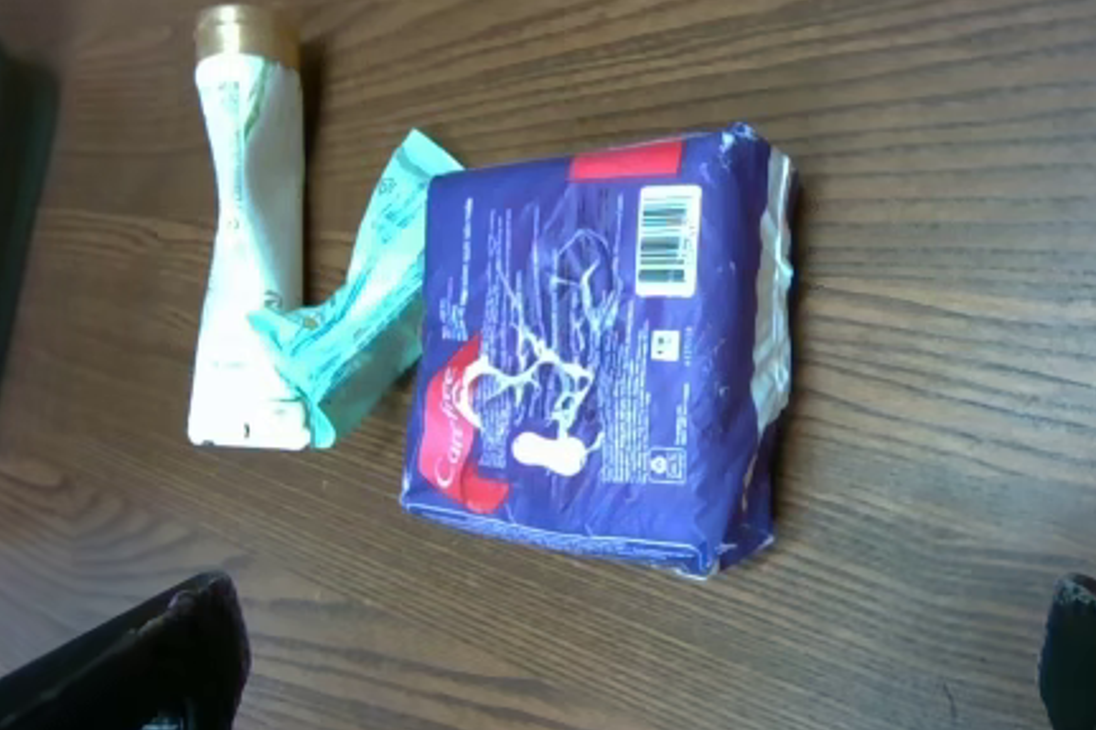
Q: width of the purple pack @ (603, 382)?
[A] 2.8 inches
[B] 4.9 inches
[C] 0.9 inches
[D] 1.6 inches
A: B
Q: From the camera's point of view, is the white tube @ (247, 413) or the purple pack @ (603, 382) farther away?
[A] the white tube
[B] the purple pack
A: A
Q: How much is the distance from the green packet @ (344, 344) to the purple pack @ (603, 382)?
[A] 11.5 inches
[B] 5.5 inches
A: B
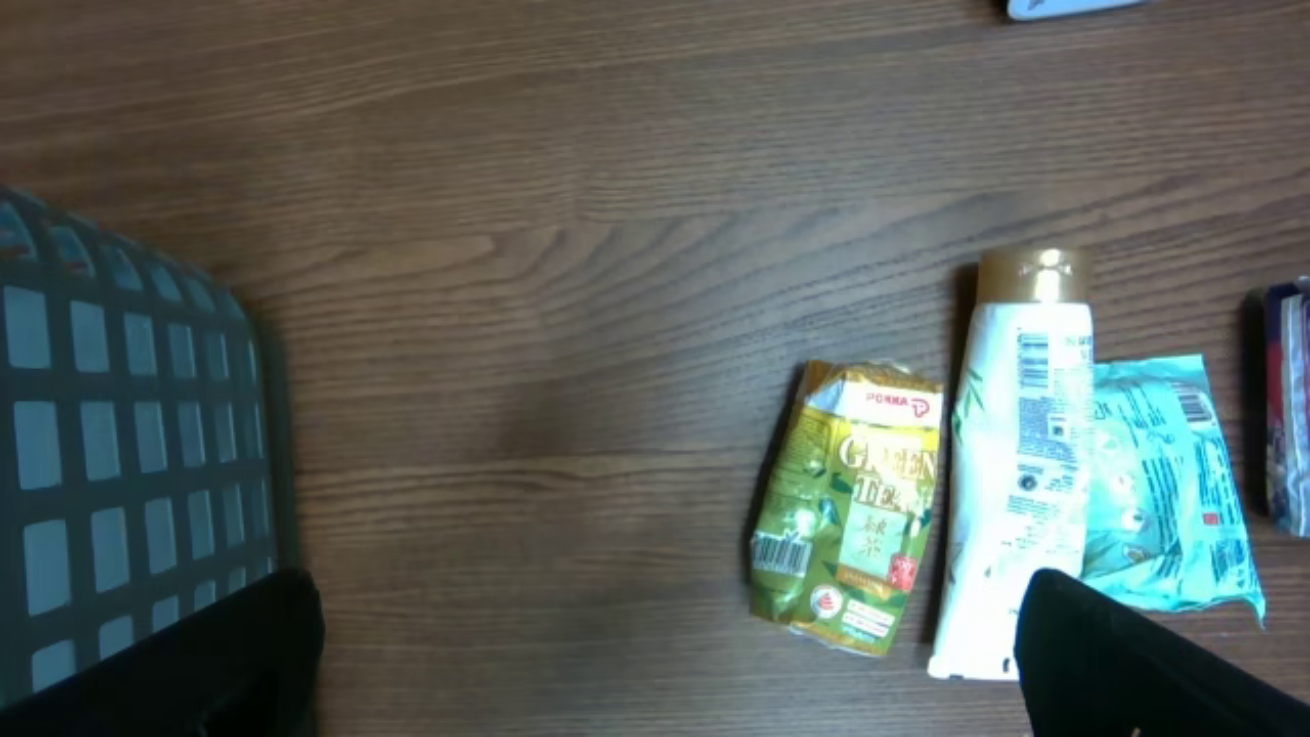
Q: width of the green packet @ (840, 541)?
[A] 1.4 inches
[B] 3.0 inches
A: B
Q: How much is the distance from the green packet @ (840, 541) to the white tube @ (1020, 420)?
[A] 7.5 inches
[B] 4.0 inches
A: B
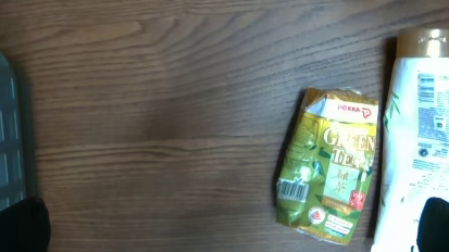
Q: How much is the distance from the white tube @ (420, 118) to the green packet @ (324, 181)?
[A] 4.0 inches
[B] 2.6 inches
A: A
